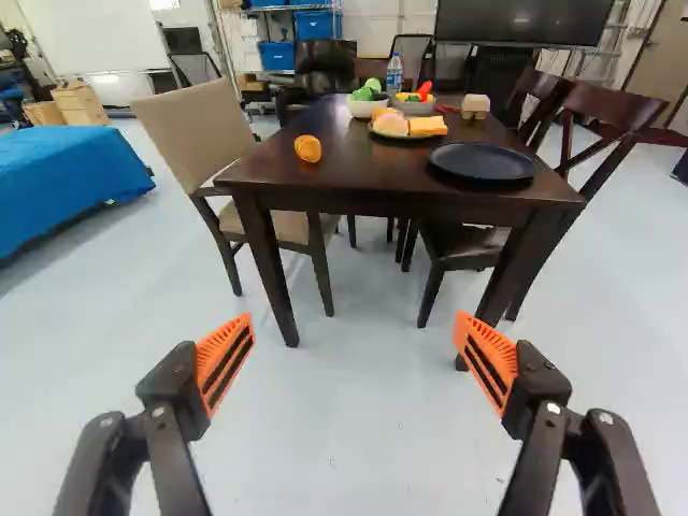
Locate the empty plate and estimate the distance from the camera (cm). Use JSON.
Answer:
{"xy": [483, 162], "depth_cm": 63.2}

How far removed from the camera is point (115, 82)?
4035mm

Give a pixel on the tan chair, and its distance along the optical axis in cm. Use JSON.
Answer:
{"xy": [176, 129], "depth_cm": 78.5}

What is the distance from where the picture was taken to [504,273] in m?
0.662

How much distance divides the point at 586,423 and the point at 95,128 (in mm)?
2693

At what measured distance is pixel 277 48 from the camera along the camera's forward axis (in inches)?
123.56

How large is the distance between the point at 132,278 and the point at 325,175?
4.636ft

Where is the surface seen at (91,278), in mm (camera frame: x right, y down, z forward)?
(-1445, 58, 1381)

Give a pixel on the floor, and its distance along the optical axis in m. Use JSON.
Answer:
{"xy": [344, 430], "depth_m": 0.824}

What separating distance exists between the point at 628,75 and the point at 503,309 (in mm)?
5210

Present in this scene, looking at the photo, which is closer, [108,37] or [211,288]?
[211,288]

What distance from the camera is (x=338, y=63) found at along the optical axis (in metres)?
2.802

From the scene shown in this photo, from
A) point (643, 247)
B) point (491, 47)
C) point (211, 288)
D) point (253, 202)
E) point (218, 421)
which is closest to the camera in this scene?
point (253, 202)

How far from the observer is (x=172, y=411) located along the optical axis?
0.104 metres

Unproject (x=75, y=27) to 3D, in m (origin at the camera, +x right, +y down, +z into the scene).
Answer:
(-4.112, -3.562, 3.480)

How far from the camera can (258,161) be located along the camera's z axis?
65.2cm

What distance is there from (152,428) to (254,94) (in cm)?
456.3

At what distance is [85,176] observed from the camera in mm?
1642

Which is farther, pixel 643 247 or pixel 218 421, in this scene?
pixel 643 247

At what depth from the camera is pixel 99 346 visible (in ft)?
3.504

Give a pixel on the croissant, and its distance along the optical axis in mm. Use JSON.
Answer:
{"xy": [310, 149], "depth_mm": 635}
